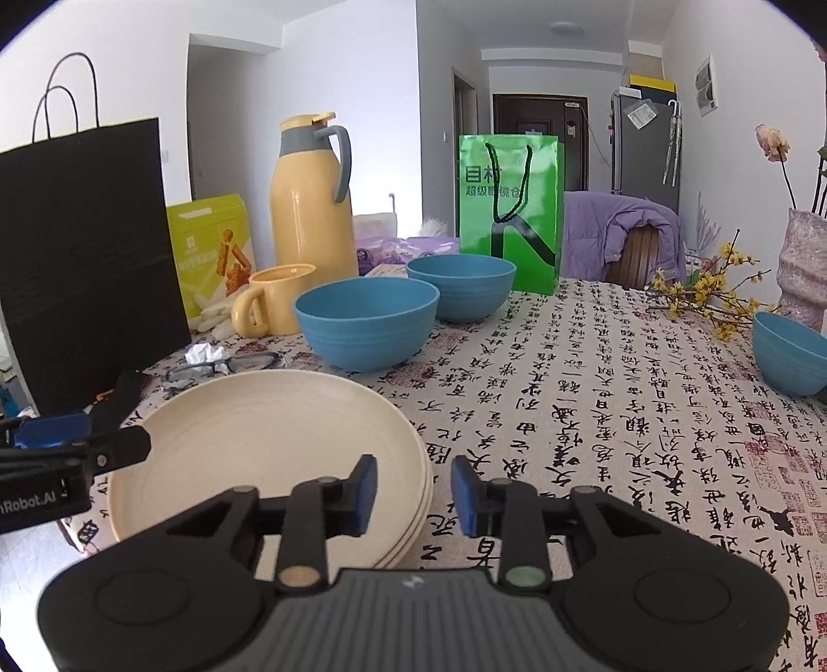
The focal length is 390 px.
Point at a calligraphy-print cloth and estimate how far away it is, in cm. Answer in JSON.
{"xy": [572, 388], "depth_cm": 34.9}
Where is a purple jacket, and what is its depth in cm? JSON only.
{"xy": [598, 220], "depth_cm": 109.0}
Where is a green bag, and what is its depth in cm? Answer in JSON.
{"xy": [512, 178], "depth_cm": 55.8}
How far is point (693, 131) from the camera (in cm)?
170.6
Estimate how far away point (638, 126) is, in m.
2.135
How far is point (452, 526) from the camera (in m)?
0.216
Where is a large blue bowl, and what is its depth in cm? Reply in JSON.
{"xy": [363, 325], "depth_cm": 32.3}
